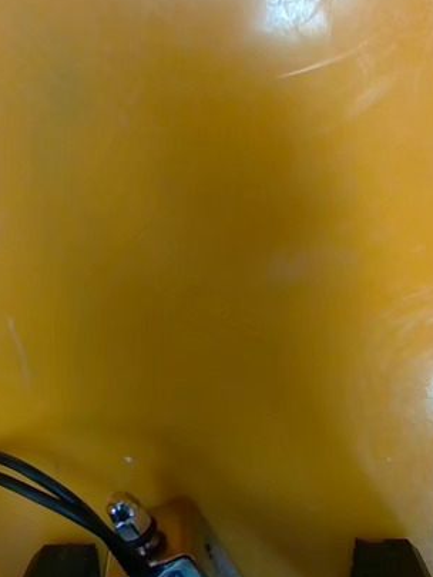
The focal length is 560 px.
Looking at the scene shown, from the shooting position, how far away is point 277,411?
8.8 cm

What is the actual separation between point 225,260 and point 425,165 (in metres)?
0.030

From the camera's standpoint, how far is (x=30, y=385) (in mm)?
86

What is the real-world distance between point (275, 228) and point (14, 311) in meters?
0.040

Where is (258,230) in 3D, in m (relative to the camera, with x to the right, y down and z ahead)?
(0.006, -0.008, 0.078)

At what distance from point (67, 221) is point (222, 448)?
0.141 ft

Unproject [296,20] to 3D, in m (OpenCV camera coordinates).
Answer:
(0.010, -0.033, 0.069)

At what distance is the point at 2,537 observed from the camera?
97 millimetres

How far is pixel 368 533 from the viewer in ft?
0.319

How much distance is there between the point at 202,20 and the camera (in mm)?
69

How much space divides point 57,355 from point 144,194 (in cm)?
2.8

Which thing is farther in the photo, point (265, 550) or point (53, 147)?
point (265, 550)

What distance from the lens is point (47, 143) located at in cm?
7.4

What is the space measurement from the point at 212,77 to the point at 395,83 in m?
0.023

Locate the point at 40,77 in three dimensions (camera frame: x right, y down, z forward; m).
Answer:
(-0.022, -0.027, 0.071)

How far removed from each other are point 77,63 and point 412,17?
0.042m

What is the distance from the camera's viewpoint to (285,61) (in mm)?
71

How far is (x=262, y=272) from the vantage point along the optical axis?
80 mm

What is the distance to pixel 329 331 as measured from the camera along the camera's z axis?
8.4 cm
